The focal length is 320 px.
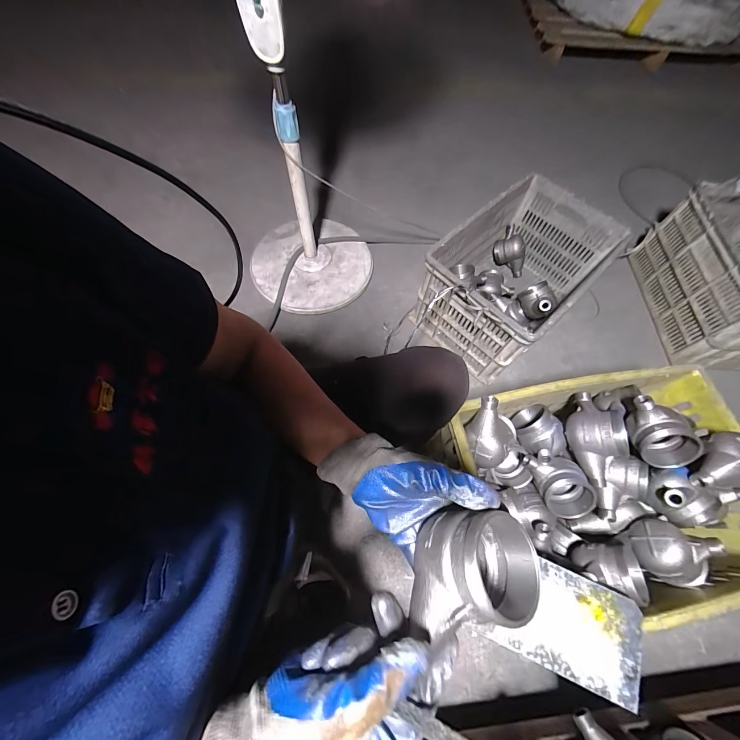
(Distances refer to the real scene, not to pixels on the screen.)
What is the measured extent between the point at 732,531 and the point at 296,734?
800 millimetres

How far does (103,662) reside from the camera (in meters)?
0.15

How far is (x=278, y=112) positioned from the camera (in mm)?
638

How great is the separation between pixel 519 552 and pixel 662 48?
2.27 meters

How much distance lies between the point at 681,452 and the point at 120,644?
2.394 ft

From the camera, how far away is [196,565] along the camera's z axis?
0.633 feet

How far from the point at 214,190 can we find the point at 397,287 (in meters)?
0.78

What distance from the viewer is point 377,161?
1.40 meters

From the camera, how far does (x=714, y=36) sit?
4.582 ft

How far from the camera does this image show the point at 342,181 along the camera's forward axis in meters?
1.50

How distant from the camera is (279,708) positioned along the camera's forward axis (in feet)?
0.68

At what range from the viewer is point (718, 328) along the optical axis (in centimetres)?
82.8

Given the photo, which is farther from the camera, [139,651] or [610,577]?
[610,577]

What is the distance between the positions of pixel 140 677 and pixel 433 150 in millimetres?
1667

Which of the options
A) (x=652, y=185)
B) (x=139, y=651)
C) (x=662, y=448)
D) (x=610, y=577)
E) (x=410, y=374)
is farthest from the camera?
(x=652, y=185)

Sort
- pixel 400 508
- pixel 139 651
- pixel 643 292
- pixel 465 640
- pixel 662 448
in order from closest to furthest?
pixel 139 651
pixel 400 508
pixel 662 448
pixel 465 640
pixel 643 292

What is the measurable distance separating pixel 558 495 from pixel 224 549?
0.61 m

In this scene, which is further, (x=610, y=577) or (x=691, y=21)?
(x=691, y=21)

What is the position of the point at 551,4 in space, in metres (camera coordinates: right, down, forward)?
(0.814, -1.637, 1.439)

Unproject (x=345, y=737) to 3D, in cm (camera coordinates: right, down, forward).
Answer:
(-1.5, 22.0, 19.2)

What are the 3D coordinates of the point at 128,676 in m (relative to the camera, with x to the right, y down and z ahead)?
(-0.126, 0.159, 0.167)

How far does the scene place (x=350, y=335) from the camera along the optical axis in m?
0.97
